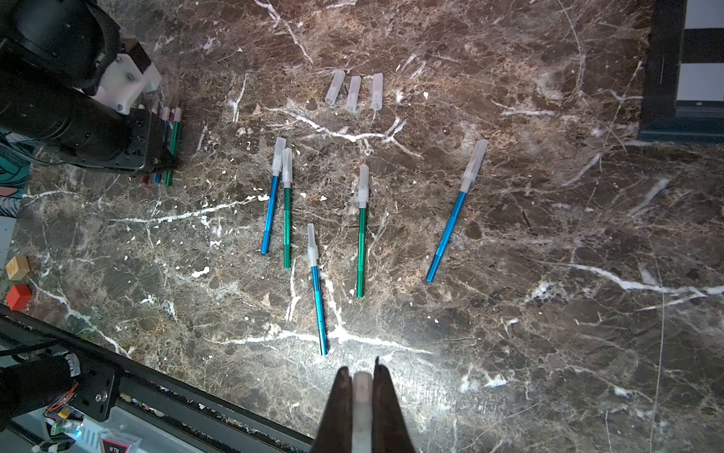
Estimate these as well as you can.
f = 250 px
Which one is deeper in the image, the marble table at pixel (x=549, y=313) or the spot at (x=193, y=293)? the spot at (x=193, y=293)
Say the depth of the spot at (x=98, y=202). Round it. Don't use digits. seventeen inches
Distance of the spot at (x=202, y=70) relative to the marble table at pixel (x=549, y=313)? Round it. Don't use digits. twenty-two inches
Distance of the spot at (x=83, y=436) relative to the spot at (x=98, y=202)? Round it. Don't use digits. thirteen inches
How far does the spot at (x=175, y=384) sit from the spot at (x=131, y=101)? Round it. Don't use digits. thirteen inches
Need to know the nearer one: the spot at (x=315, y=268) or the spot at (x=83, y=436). the spot at (x=315, y=268)
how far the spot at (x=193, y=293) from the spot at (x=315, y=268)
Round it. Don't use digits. eight inches
